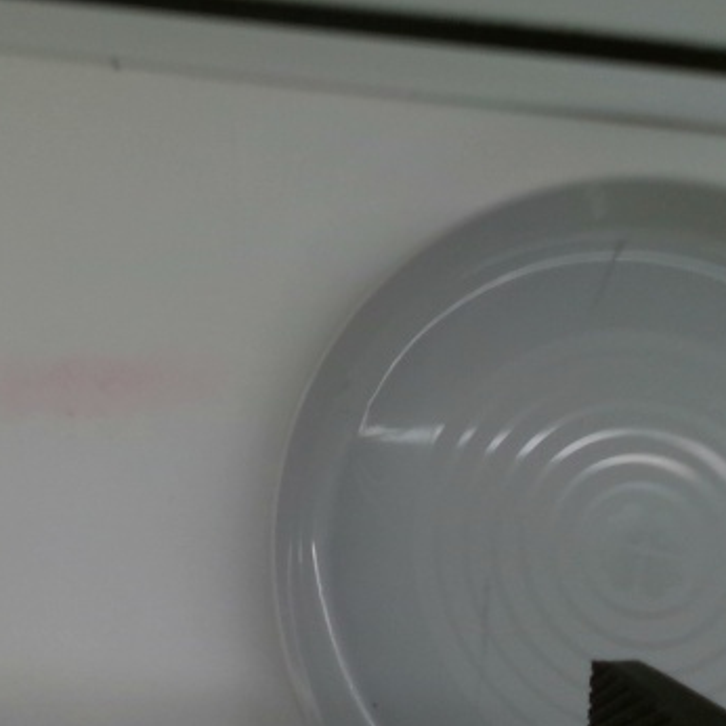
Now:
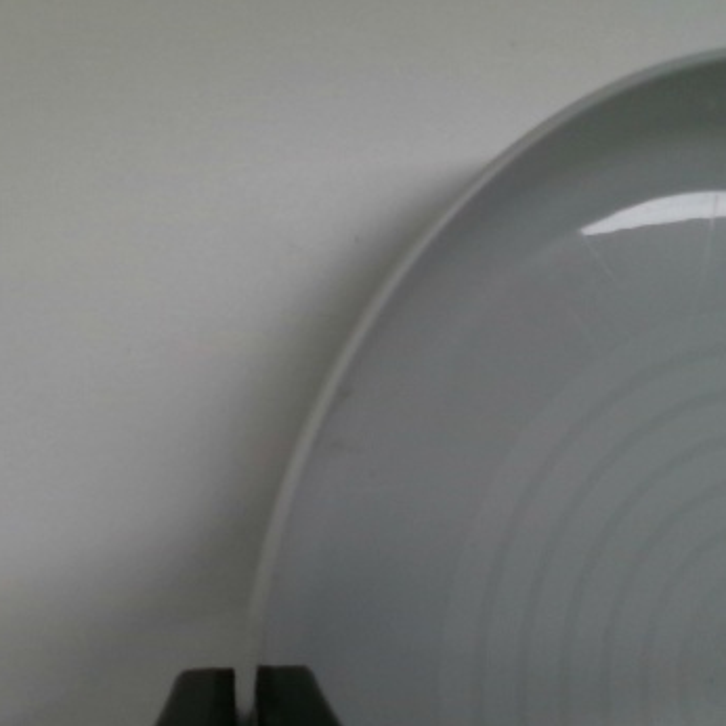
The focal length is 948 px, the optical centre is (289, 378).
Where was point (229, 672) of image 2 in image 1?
on the gripper
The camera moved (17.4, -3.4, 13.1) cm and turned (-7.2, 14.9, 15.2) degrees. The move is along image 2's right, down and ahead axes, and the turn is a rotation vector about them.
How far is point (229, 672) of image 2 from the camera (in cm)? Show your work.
In image 1: it moves with the camera, so can't triangulate
Estimated depth ≈ 9.4 cm
